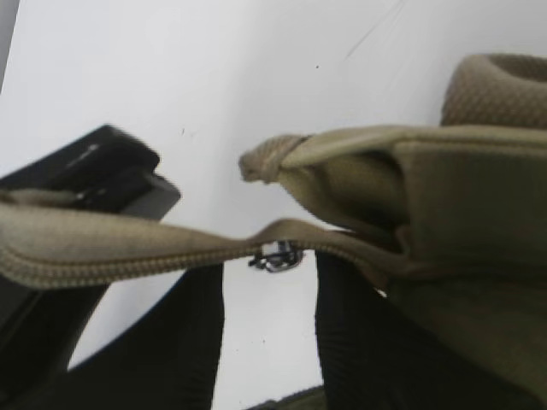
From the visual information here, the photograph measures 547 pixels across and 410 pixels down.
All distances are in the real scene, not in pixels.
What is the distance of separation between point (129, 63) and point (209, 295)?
11.99 inches

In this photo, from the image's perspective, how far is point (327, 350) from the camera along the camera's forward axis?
0.335ft

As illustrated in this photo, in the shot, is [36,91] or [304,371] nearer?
[304,371]

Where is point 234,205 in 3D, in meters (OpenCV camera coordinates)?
(-0.030, 0.012, 0.309)

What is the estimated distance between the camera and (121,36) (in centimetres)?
35.2

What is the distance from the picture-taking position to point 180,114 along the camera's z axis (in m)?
0.327

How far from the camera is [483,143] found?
8.6 centimetres

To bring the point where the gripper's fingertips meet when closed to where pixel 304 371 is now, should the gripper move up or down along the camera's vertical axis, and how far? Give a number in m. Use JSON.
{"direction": "down", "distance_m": 0.098}

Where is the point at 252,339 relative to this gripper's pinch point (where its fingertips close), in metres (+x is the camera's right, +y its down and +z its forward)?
(-0.015, 0.083, 0.184)

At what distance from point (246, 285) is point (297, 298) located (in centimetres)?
4.0

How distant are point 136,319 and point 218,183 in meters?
0.146

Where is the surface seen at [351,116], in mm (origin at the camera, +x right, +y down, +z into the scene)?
(49, -47, 268)

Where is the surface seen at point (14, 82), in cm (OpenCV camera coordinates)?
(-25.7, -10.6, 41.7)

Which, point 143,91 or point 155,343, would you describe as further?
point 143,91

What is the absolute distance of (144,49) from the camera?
34.2cm

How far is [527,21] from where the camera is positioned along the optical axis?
22.4 cm

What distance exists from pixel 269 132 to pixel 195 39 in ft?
0.316

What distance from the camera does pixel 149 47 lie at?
1.113ft

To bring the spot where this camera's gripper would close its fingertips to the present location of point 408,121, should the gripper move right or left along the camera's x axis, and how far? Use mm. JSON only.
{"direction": "right", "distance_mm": 81}

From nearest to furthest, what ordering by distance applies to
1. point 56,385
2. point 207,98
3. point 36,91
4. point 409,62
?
1. point 56,385
2. point 409,62
3. point 207,98
4. point 36,91

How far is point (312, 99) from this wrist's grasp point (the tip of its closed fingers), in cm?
18.2

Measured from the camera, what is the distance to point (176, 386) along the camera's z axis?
0.208ft

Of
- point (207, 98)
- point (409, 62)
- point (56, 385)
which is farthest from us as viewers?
point (207, 98)

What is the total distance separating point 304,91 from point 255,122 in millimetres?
42

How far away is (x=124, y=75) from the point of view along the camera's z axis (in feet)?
1.155

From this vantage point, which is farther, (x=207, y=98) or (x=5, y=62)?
(x=5, y=62)

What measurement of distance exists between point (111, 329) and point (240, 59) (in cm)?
25.8
